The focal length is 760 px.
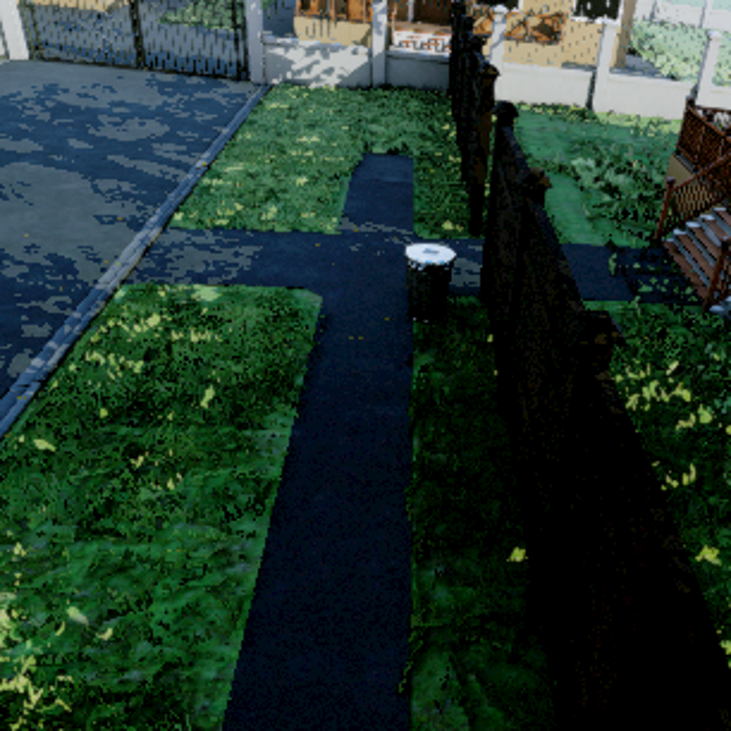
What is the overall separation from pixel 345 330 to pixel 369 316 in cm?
54

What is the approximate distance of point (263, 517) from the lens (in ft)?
23.0

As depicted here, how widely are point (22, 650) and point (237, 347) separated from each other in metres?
4.71

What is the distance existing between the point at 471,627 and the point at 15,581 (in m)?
3.62

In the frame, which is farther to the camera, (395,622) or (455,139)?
(455,139)

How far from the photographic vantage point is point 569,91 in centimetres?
2334

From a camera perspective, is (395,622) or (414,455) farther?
(414,455)

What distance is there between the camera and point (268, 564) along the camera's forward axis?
646 cm

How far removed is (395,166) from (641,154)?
6414 millimetres

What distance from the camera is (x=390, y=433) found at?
26.9 feet

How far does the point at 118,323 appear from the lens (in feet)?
34.5

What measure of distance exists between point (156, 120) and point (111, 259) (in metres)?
8.13

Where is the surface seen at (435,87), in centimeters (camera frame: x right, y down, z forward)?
(226, -797, 2365)

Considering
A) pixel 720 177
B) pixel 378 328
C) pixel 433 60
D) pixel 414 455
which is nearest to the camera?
pixel 414 455

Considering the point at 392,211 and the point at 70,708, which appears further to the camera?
the point at 392,211

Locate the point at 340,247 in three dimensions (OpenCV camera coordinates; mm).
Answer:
(-300, -1811, 12828)

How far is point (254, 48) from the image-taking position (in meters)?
23.5

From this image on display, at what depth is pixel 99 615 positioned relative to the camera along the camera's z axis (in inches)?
239

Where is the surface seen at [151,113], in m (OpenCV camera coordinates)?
(-4.74, -5.69, 19.99)

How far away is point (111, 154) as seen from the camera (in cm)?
1695

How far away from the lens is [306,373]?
365 inches

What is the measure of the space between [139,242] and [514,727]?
10153 millimetres

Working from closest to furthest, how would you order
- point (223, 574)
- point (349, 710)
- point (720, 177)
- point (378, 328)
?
point (349, 710), point (223, 574), point (378, 328), point (720, 177)
